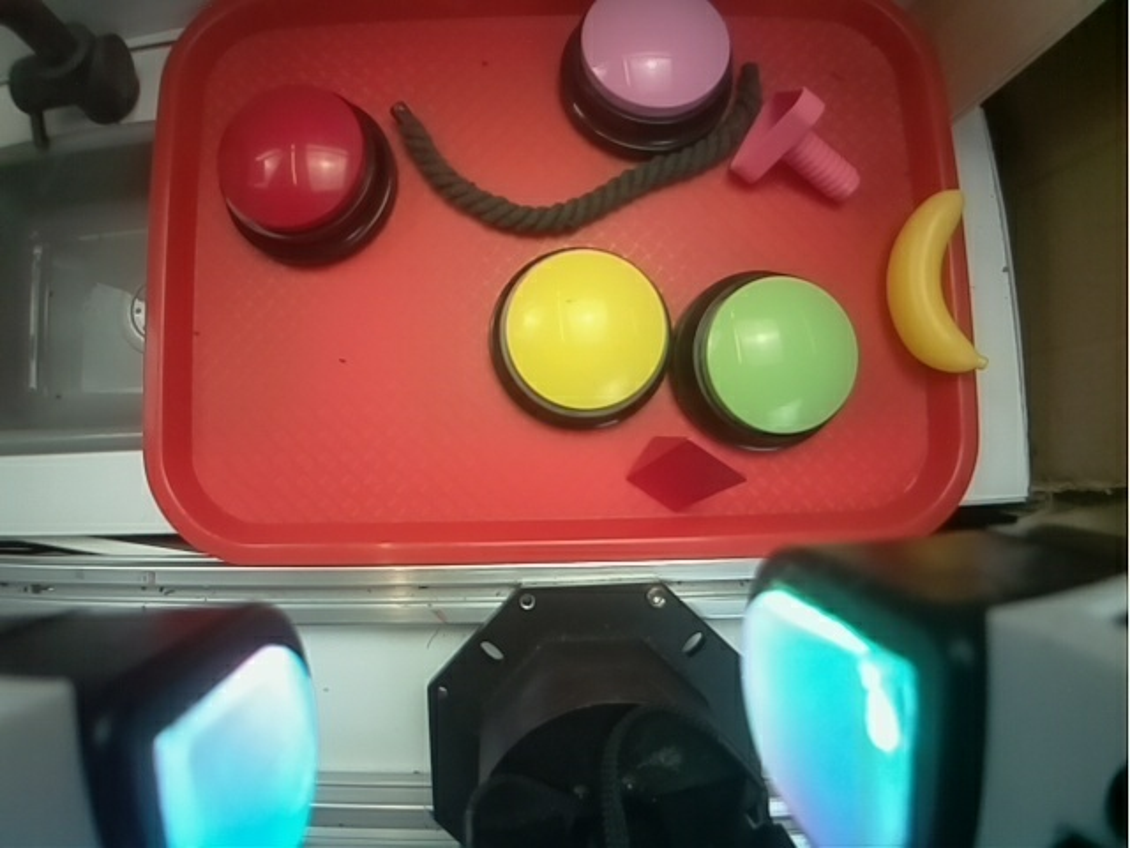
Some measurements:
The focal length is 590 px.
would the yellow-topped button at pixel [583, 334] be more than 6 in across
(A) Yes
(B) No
B
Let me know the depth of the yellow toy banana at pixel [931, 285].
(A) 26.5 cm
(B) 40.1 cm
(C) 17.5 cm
A
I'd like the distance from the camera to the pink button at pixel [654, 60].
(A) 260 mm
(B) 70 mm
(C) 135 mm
A
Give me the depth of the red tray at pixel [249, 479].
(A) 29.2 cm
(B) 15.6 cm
A
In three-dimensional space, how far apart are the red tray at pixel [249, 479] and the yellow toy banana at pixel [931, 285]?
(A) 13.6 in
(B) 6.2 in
A
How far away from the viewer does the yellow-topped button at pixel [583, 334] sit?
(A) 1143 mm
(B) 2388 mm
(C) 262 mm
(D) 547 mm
C
